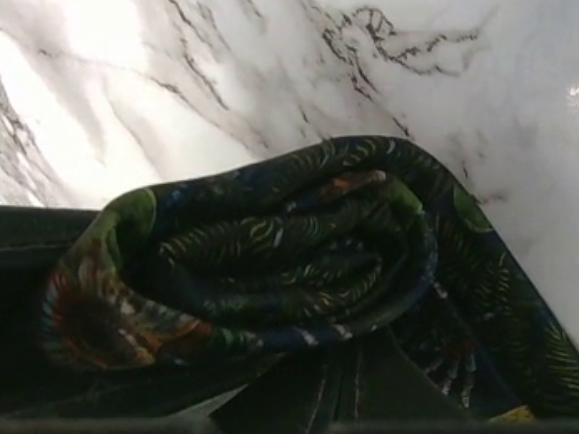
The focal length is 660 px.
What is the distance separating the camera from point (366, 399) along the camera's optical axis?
0.278ft

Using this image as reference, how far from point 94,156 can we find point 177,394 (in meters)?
0.136

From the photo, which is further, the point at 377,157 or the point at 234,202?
the point at 377,157

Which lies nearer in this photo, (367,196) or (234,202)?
(234,202)

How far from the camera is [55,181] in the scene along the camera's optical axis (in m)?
0.228

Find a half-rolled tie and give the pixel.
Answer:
[276, 251]

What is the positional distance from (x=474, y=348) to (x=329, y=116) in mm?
60

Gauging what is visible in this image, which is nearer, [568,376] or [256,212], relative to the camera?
[256,212]

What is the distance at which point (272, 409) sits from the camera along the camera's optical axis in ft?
0.273

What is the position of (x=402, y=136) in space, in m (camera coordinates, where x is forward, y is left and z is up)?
(0.137, -0.024, 0.017)

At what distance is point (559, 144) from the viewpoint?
0.381 feet

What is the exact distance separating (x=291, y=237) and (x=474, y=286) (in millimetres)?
48

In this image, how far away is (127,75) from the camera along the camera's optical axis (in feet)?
0.610

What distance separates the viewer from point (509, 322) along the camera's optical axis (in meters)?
0.130

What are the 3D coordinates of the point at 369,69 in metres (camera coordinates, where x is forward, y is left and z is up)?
(0.137, -0.017, 0.031)

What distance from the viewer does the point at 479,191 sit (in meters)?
0.130

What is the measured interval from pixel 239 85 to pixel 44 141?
91 millimetres

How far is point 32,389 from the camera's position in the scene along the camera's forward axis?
0.081 m
